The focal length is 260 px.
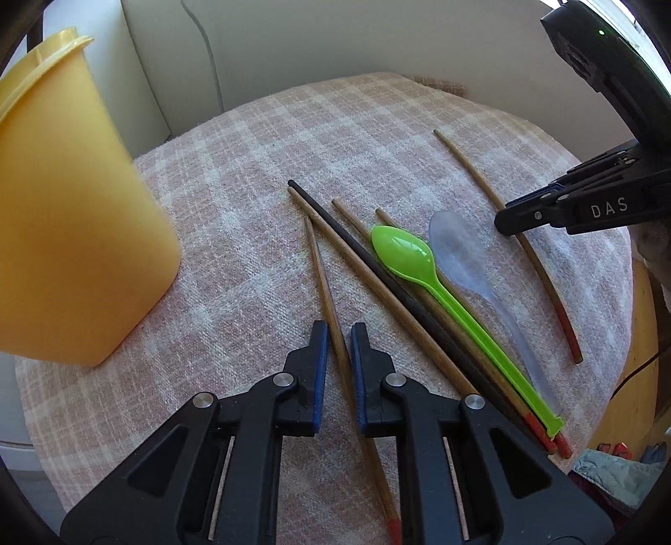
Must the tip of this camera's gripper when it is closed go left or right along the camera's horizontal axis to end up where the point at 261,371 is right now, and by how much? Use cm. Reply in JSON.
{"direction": "left", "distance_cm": 3.6}

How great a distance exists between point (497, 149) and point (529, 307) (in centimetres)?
14.7

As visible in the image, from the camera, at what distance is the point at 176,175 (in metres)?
0.165

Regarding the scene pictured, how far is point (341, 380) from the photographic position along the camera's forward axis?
0.373ft

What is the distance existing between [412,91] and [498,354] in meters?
0.258

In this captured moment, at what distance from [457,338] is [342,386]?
2.51 inches

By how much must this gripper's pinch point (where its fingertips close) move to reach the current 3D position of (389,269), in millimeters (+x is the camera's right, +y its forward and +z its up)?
(28, 4, 33)

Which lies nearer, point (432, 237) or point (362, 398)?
point (362, 398)

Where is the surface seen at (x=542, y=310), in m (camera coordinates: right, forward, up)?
(0.136, 0.129, -0.030)

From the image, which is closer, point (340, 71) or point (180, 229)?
point (180, 229)

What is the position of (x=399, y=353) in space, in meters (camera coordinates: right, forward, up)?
(0.031, 0.120, -0.044)

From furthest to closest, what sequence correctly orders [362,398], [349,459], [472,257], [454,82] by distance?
[454,82]
[472,257]
[349,459]
[362,398]

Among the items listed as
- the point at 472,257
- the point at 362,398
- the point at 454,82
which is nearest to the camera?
the point at 362,398

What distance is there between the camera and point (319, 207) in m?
0.152

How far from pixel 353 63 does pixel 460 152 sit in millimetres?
212

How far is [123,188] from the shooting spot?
77 mm

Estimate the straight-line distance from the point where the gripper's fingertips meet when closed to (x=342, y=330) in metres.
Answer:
0.008

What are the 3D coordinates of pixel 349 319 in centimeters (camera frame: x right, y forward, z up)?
(0.7, 12.7, -2.7)

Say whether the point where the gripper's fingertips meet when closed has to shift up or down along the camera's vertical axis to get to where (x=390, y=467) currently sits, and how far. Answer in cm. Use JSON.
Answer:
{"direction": "down", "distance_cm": 6.3}

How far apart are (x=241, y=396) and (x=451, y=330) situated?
103 mm

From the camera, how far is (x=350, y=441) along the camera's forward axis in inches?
3.99

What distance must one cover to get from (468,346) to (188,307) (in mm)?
151

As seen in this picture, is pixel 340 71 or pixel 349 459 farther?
pixel 340 71

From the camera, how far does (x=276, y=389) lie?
0.073 meters

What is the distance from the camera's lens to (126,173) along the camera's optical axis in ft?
0.259

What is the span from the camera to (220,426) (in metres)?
0.062

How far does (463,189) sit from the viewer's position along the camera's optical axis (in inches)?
6.53
